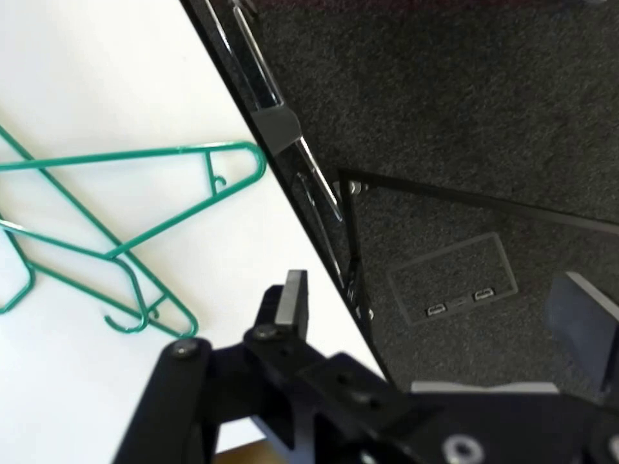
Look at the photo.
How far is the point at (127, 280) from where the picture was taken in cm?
56.6

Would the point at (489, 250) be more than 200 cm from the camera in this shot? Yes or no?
no

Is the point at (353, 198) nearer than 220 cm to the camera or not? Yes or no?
yes

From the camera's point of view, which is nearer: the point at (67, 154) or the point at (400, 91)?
point at (67, 154)

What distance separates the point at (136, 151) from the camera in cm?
49.6

